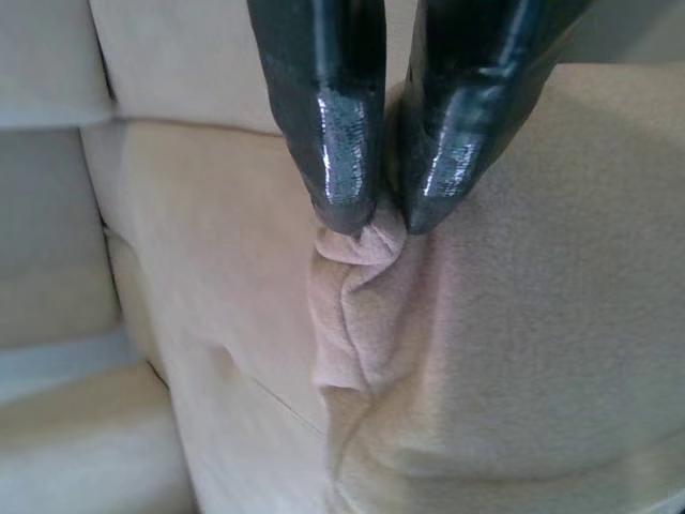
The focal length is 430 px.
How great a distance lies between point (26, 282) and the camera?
965mm

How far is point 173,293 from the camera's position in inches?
25.73

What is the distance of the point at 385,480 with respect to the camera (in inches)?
5.18

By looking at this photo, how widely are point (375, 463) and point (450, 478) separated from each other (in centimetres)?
2.3

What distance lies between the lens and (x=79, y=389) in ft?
2.98

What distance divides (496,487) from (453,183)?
102mm

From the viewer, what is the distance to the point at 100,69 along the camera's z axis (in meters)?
0.65

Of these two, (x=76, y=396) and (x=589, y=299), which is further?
(x=76, y=396)

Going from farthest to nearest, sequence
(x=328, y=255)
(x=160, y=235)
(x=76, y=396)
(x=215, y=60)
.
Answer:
(x=76, y=396), (x=160, y=235), (x=215, y=60), (x=328, y=255)

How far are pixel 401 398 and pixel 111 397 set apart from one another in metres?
0.95

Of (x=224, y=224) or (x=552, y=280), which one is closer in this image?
(x=552, y=280)

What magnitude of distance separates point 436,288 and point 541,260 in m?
0.03

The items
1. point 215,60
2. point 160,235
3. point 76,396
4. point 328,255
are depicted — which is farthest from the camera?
point 76,396

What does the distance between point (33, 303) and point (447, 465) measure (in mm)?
1140

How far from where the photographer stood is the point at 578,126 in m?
0.11

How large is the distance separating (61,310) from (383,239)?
1.15 metres

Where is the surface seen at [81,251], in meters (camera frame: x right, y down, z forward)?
(-0.610, -0.027, 0.995)

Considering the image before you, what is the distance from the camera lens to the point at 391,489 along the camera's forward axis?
0.13m

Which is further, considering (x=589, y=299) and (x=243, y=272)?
(x=243, y=272)

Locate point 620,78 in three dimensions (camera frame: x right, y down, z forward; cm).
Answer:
(7.3, -4.8, 11.1)

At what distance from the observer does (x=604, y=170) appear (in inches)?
4.18

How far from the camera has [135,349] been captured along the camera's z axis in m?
1.07

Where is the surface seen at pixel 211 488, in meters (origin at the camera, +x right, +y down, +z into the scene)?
(-0.250, 0.430, 0.808)
